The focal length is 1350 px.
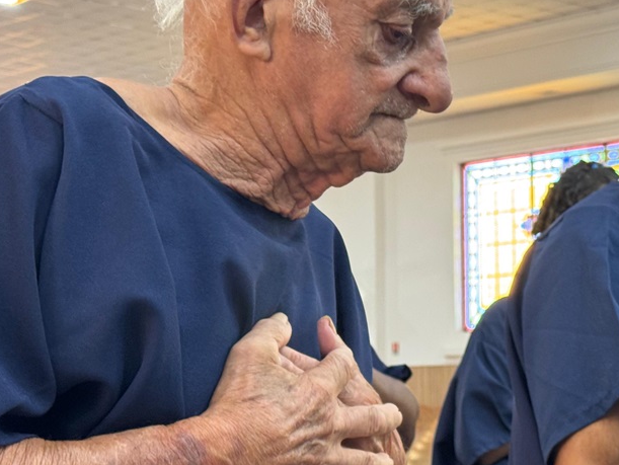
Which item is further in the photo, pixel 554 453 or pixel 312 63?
pixel 554 453

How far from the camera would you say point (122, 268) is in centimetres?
123

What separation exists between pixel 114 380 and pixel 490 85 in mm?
10021

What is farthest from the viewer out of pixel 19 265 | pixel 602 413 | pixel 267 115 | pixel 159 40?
pixel 159 40

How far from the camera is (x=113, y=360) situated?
4.02 feet

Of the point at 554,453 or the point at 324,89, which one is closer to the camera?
the point at 324,89

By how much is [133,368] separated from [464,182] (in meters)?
11.0

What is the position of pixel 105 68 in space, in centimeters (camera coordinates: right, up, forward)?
(-180, 145, 1205)

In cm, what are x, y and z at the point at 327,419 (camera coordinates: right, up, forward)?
(2, -18, 132)

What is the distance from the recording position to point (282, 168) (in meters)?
1.42

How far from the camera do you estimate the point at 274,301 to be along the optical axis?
142 centimetres

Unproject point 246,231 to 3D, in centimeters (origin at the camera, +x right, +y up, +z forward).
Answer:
(-6, 0, 138)

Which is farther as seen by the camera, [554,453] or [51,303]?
[554,453]

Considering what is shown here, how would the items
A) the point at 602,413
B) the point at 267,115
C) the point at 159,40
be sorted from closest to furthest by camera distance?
1. the point at 267,115
2. the point at 602,413
3. the point at 159,40

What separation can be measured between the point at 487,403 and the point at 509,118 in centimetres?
831

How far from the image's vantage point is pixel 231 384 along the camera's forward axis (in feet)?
4.21

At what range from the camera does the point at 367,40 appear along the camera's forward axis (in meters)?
1.36

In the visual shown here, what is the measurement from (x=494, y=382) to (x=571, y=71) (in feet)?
23.5

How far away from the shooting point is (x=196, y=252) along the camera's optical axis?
1319 mm

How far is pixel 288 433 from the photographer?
4.19ft

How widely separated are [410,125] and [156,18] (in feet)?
35.3

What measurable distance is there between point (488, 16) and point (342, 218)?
3.03 meters

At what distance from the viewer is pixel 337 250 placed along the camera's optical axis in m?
1.64
